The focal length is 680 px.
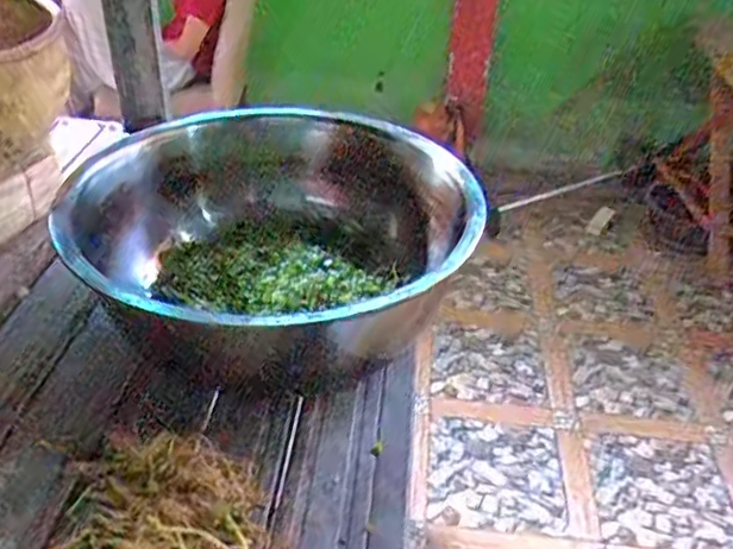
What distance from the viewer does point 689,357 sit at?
2.279 m

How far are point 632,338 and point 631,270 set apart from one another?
1.471 feet

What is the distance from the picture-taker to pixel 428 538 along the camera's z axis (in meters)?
1.536

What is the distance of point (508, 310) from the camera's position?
233.0 centimetres

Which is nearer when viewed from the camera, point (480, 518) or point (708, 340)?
point (480, 518)

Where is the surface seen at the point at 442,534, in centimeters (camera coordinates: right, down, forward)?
(17.1, 59.0, 155.3)

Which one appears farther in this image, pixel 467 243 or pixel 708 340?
pixel 708 340

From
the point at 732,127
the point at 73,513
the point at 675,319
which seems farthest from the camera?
the point at 675,319

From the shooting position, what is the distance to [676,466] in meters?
1.842

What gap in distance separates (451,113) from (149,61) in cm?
114.1

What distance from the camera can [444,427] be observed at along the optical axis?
1.813 m

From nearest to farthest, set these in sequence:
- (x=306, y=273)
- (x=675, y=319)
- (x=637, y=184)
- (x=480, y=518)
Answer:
(x=306, y=273), (x=480, y=518), (x=675, y=319), (x=637, y=184)

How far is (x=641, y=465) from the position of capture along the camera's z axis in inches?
71.69

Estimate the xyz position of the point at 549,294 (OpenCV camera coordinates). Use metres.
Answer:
(0.646, 0.069, 2.422)

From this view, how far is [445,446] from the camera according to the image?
1.763m

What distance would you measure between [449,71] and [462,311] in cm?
78.1

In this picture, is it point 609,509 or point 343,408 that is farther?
point 609,509

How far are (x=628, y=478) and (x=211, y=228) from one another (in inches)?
57.55

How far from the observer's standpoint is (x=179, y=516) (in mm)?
492

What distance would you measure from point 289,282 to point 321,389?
4.76 inches

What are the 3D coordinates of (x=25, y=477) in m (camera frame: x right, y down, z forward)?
(-0.267, 0.159, 0.536)

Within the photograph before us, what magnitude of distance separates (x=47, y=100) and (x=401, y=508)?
54.1cm

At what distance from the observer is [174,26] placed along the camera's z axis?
209.0 cm
